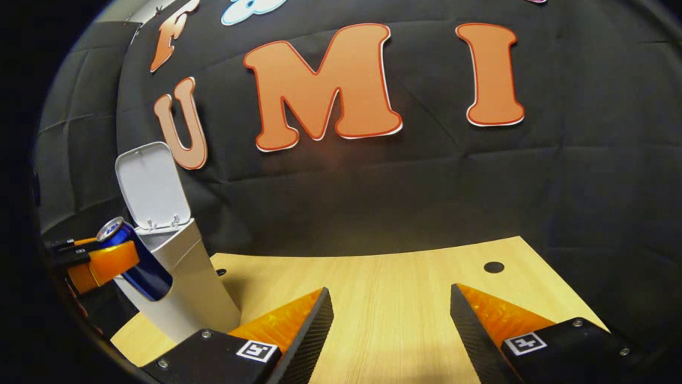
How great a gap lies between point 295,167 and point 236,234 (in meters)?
0.34

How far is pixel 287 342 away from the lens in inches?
3.47

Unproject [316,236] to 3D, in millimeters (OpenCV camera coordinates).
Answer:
(-70, 141, 658)

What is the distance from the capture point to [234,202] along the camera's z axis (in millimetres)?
663

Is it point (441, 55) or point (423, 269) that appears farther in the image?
point (423, 269)

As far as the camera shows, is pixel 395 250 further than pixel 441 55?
Yes

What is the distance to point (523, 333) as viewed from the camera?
0.207ft

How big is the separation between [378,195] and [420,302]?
0.30 m

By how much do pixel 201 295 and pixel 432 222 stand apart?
1.863 ft

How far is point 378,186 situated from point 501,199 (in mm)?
333

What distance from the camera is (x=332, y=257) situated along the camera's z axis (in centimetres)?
68.5

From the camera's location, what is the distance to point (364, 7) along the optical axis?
1.398 feet

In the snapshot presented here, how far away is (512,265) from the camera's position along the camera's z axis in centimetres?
45.5

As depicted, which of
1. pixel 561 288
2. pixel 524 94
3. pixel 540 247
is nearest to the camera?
pixel 561 288

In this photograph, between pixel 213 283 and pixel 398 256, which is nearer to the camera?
pixel 213 283

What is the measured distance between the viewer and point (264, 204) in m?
0.65

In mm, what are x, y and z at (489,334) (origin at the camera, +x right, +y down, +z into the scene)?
(61, 73, 72)

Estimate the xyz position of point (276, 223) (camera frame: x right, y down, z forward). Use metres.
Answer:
(-0.186, 0.103, 0.665)

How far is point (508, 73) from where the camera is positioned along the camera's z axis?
40.8 cm

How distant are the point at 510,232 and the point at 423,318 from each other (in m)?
0.41

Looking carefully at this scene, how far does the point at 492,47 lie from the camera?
15.52 inches

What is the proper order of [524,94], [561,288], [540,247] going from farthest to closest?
[540,247], [524,94], [561,288]

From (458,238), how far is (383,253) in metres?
0.22
